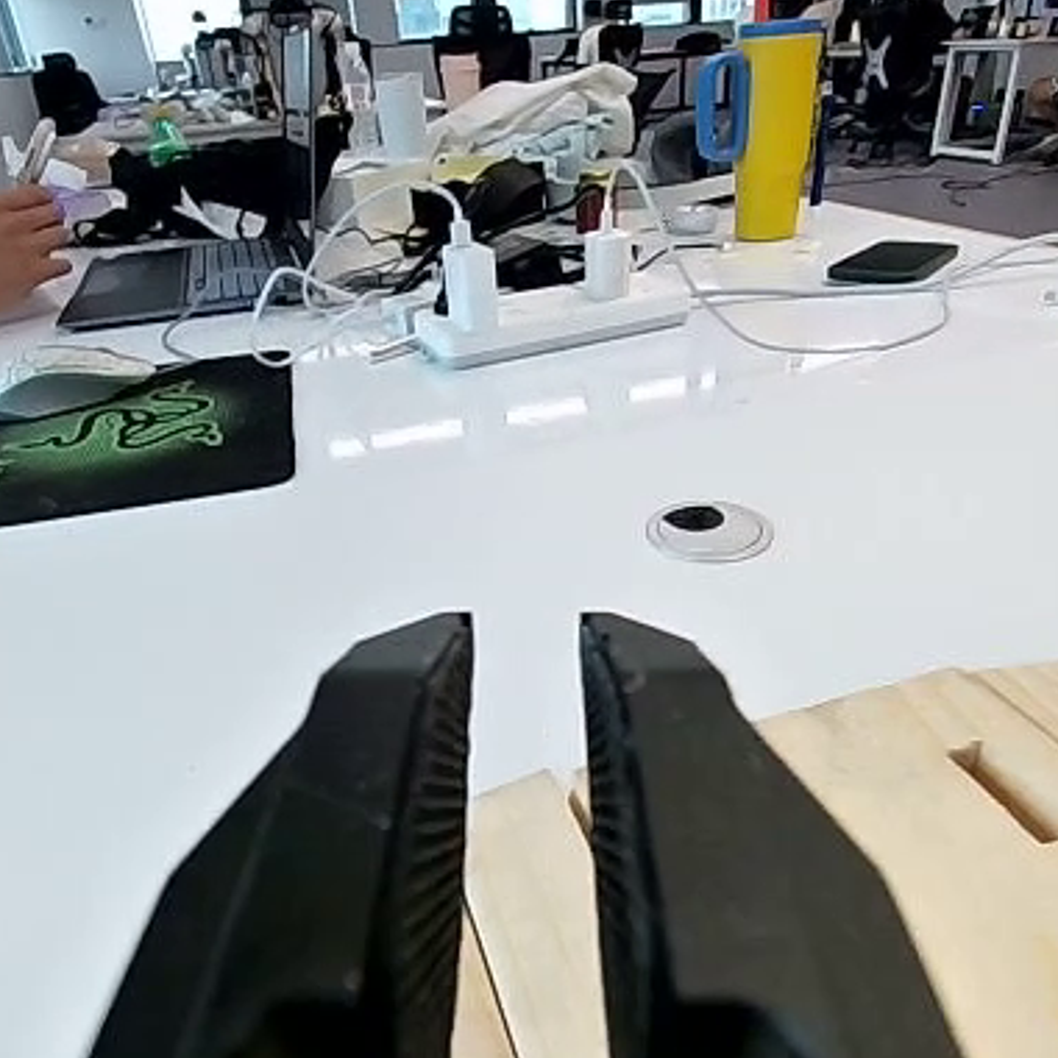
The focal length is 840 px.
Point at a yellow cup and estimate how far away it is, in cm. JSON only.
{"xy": [772, 65], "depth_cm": 84.8}
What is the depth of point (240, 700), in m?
0.321
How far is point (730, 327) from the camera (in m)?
0.683
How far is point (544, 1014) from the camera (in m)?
0.186
